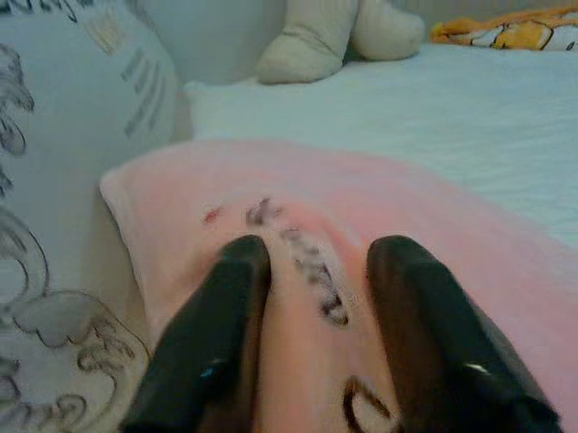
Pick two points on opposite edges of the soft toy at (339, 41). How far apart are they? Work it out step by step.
Actual size ≈ 40.9 cm
Edges: (273, 41), (420, 41)
Apparent size = 420 - 273 = 147 px
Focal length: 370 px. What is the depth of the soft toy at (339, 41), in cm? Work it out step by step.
Distance = focal length × actual size / apparent size = 370 × 40.9 / 147 = 102.9 cm
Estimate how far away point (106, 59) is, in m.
0.44
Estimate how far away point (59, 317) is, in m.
0.19
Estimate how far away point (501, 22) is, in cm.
120.2
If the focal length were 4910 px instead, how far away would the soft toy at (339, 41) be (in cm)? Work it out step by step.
Distance = focal length × actual size / apparent size = 4910 × 40.9 / 147 = 1366.1 cm
